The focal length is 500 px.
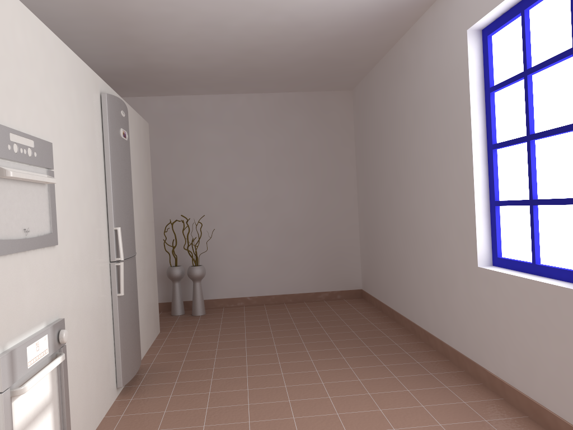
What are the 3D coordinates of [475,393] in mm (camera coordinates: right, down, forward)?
(1089, 1031, 2861)

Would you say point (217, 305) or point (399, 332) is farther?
point (217, 305)

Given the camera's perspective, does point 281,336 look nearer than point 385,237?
Yes

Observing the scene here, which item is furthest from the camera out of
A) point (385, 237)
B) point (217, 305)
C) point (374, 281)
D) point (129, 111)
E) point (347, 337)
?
point (217, 305)

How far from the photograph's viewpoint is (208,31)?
12.4 ft

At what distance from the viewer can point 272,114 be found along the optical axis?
589cm

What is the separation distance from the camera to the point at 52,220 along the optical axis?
215 cm

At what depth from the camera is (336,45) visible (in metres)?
4.25

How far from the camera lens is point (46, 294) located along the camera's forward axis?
6.82ft

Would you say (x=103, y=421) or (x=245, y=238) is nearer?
(x=103, y=421)

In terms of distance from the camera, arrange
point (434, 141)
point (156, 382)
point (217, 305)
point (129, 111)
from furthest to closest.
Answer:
point (217, 305) → point (129, 111) → point (434, 141) → point (156, 382)

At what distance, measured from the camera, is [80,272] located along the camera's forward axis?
2.52 meters

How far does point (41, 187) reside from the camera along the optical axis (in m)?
2.07

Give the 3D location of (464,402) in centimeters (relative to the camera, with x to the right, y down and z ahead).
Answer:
(99, 104, 275)

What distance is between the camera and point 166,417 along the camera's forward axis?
275 centimetres

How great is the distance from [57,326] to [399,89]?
329cm

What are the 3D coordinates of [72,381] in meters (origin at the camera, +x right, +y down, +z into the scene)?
(-1.00, 0.78, 2.33)

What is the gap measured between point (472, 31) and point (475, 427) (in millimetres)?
2232

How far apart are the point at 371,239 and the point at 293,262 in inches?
40.4

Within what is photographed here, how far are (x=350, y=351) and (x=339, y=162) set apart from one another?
2743 mm

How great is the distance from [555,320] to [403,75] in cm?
250

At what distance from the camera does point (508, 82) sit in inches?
108

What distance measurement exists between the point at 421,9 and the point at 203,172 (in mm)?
3129
